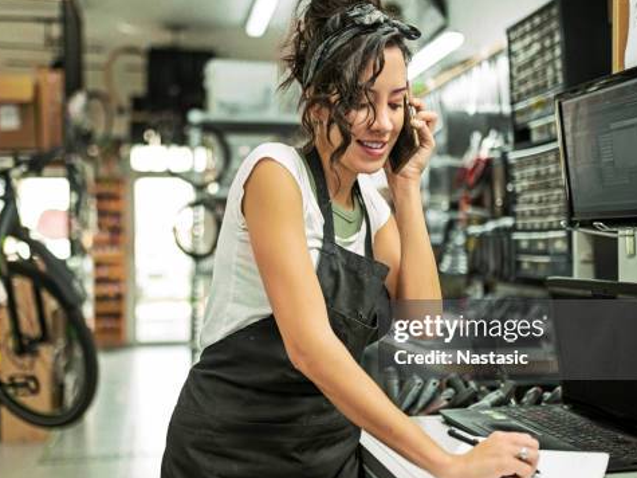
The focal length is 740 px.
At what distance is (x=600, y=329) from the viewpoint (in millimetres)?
1339

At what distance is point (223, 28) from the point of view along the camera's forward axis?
8.08 m

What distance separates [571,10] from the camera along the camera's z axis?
2.81 m

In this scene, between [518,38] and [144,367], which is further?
[144,367]

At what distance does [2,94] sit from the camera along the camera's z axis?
12.9 feet

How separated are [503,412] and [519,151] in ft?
6.57

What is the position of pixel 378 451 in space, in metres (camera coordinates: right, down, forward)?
(0.10, 0.35, 1.20)

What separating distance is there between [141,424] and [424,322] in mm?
3914

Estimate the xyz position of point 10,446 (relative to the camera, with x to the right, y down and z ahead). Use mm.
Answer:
(-1767, 1187, 4191)

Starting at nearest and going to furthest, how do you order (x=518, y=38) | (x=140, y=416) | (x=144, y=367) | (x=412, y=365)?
1. (x=412, y=365)
2. (x=518, y=38)
3. (x=140, y=416)
4. (x=144, y=367)

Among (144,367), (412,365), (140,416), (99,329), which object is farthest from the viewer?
(99,329)

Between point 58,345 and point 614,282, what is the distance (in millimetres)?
3259

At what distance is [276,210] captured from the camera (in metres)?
1.03

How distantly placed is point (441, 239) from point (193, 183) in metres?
2.24

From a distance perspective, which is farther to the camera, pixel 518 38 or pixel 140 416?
pixel 140 416

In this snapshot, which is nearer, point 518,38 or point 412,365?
point 412,365

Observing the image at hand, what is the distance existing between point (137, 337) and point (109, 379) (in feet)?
9.03

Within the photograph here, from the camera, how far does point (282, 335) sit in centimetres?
104

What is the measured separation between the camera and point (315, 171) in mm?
1163

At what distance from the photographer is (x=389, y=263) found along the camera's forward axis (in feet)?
4.36

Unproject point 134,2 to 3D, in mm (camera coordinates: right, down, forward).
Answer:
(-1777, -2288, 7149)

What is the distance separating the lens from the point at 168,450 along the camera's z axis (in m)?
1.24

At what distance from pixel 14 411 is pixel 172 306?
21.5ft
